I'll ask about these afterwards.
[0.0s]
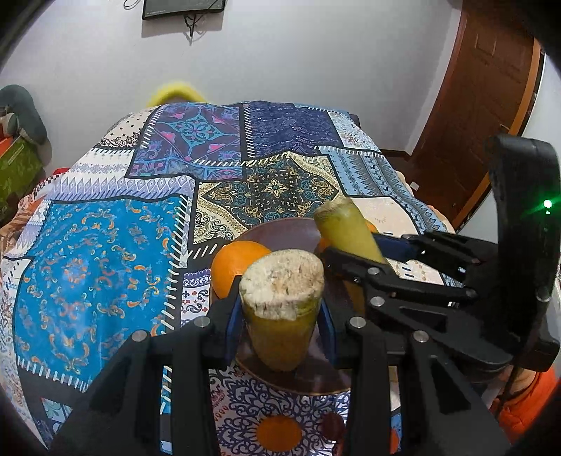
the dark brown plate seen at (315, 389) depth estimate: 5.0 in
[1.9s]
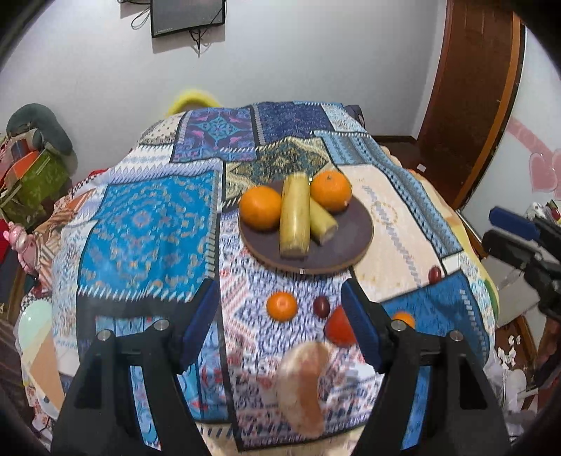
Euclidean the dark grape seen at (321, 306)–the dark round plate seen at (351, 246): 3.8 in
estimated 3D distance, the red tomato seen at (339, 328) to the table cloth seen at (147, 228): 11.3 in
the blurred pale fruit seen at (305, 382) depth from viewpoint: 6.4 in
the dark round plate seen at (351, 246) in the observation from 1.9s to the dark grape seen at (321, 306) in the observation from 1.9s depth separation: 2.1 in
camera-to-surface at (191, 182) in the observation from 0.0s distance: 11.5 in
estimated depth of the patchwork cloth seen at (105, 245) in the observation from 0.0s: 7.1 in
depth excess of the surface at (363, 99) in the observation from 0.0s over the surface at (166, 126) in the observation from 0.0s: 38.1 in
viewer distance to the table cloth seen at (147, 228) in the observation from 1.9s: 10.9 in
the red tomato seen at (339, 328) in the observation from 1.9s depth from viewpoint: 7.4 in
